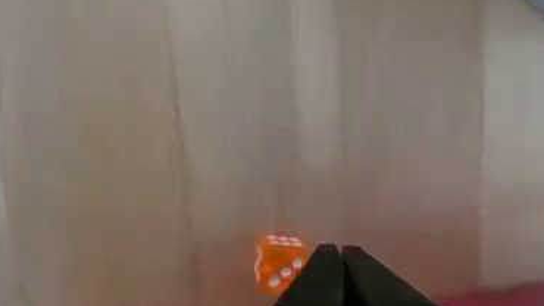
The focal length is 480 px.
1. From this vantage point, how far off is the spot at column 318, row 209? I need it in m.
Roughly 0.149 m.
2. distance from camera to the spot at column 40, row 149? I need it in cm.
Estimated at 13.4 cm.
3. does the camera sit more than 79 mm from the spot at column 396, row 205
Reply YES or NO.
YES
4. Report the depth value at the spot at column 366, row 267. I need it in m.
I'd estimate 0.089 m.
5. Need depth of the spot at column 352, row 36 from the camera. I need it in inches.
I'd say 5.6 in.
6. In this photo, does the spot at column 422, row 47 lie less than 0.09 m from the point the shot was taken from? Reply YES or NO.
NO
